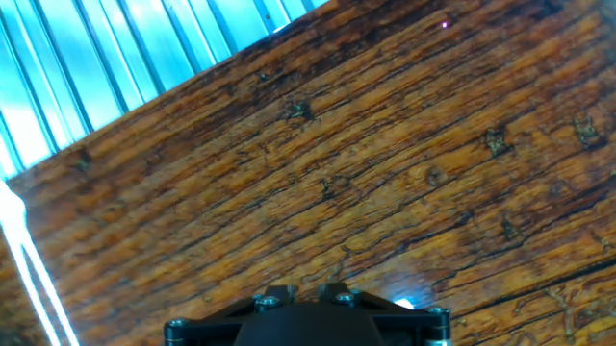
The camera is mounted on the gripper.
depth reading for the spot at column 14, row 319 (centimetres): 42.2
distance camera to the spot at column 51, row 131 (centimetres): 42.3
est. distance the spot at column 116, row 45 to the spot at column 51, row 131 (centimetres): 10.5
distance the spot at column 78, row 152 to the spot at column 127, row 242 (centimetres): 9.9
